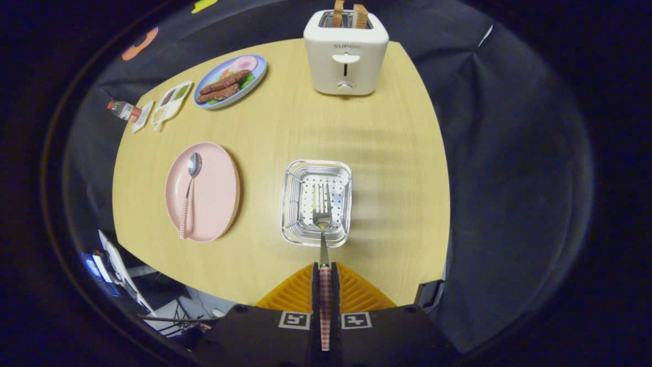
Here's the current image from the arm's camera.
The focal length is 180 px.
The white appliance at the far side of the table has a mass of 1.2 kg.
Input: Quick one: the spot at 407,81 or the fork at pixel 322,223, which is farther out from the camera?
Output: The spot at 407,81 is farther.
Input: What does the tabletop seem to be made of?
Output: Light-colored wood
Input: Depth of the spoon at pixel 190,192 from the viewer? Round it.
Output: About 30 centimeters from the camera.
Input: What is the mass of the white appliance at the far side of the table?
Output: 1.2 kg
Input: In terms of depth, which comes first from the camera: the spot at 269,217 or the spot at 319,56?
Output: That's the spot at 319,56.
Input: The pink plate at pixel 217,192 — depth? Round it.
Output: Close to 30 centimeters.
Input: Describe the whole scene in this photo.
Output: A robot gripper holds a fork over a clear basket on a light wooden table. A pink plate with a spoon sits to the left, with an oval dish of food, a small divided tray and a bottle beyond it. A white toaster with bread in it stands at the far side, and dark fabric surrounds the table.
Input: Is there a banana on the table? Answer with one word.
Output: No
